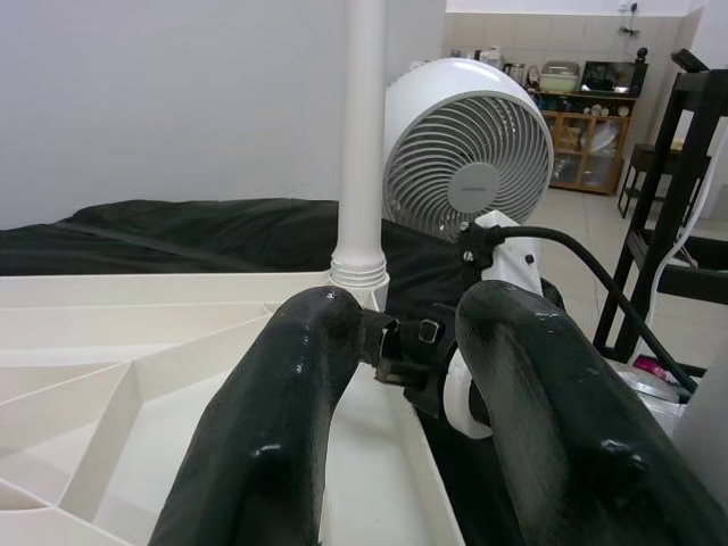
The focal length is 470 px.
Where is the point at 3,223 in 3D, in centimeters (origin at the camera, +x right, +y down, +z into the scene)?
(-41.7, -6.1, 52.5)

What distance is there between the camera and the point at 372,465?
0.284 meters

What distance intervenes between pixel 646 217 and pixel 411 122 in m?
0.491

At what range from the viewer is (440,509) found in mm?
236

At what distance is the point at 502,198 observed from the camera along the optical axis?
71.6 centimetres

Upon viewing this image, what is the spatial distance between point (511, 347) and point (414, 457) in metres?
0.222

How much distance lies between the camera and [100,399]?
30.1 centimetres

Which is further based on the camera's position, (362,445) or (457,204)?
(457,204)

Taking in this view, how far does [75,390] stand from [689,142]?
0.816m

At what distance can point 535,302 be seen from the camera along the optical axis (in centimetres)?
8.2

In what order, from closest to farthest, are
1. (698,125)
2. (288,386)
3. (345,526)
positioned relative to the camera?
1. (288,386)
2. (345,526)
3. (698,125)

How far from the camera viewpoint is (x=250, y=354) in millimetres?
73

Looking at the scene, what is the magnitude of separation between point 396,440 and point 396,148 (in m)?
0.464

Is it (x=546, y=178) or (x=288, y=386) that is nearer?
(x=288, y=386)

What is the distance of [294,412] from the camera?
6.1 cm

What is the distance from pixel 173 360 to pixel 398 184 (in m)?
0.448

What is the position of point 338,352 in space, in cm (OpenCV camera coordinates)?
(-0.6, 1.4, 8.5)

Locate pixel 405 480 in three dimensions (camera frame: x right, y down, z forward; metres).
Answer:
(0.021, 0.120, 0.273)

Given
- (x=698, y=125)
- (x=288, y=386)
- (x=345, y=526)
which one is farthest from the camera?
(x=698, y=125)

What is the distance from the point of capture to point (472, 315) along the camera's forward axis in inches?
3.77

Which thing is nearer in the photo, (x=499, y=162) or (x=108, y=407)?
(x=108, y=407)

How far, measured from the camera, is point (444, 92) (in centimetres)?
63.5

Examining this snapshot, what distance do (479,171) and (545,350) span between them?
2.158 ft
